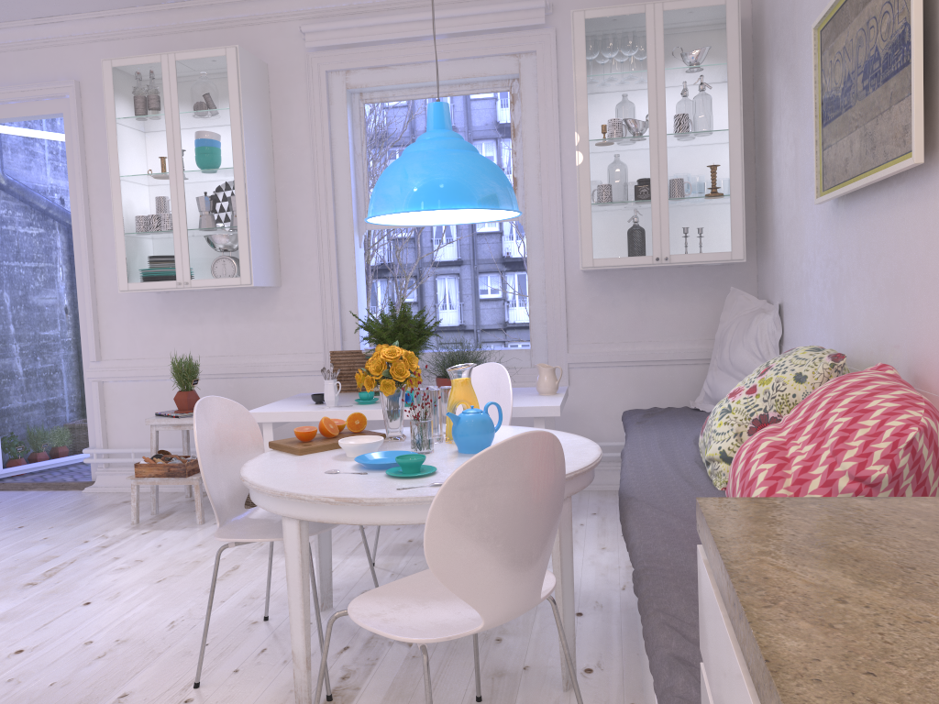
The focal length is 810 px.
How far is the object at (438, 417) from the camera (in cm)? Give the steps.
Edges: (436, 386), (436, 441)
Real size ≈ 19.3 cm
Size in the image = 441 - 386 = 55 px
Distance from the camera = focal length * real size / size in the image = 810 * 19.3 / 55 = 284.2 cm
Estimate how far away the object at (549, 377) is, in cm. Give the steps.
Edges: (547, 364), (547, 395)
Real size ≈ 15.6 cm
Size in the image = 395 - 364 = 31 px
Distance from the camera = focal length * real size / size in the image = 810 * 15.6 / 31 = 407.6 cm
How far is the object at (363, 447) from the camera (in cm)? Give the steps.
Edges: (340, 447), (384, 438)
Real size ≈ 14.5 cm
Size in the image = sqrt((384 - 340)^2 + (447 - 438)^2) = 45 px
Distance from the camera = focal length * real size / size in the image = 810 * 14.5 / 45 = 261.0 cm
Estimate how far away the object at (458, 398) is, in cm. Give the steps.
Edges: (454, 365), (452, 442)
Real size ≈ 26.1 cm
Size in the image = sqrt((454 - 452)^2 + (442 - 365)^2) = 77 px
Distance from the camera = focal length * real size / size in the image = 810 * 26.1 / 77 = 274.6 cm
